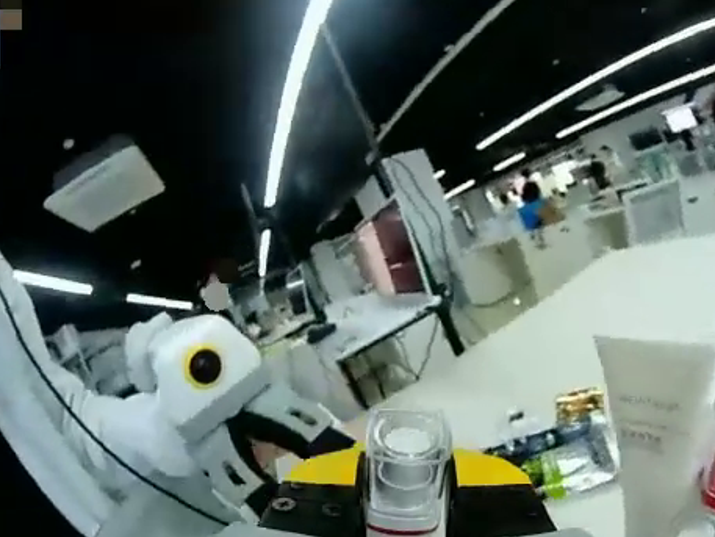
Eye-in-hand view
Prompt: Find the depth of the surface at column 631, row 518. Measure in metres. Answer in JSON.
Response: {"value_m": 0.091}

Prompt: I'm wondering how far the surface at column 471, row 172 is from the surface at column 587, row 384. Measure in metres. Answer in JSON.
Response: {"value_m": 5.109}

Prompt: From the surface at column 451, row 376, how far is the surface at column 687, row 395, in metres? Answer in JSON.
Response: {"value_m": 0.559}

